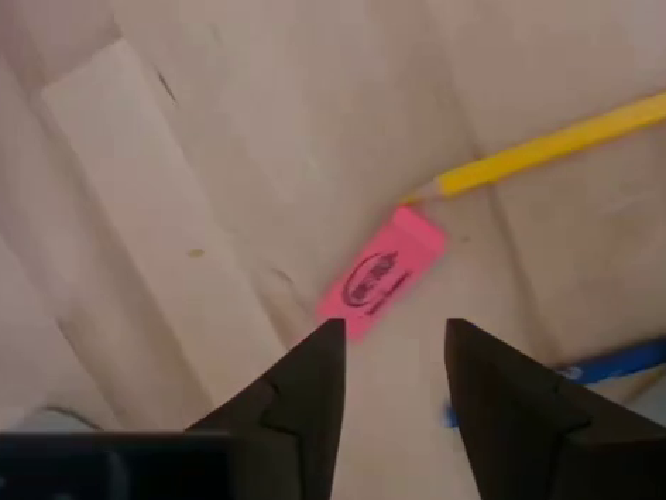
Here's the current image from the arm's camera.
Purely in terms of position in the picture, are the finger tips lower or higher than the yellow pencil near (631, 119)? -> Lower.
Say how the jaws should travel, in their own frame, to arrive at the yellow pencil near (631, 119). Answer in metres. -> Right by 0.065 metres, up by 0.048 metres and forward by 0.036 metres.
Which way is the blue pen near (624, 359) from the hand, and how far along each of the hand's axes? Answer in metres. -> Right by 0.075 metres, down by 0.027 metres and forward by 0.031 metres.
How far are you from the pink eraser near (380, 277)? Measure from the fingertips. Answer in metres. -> Roughly 0.047 metres.
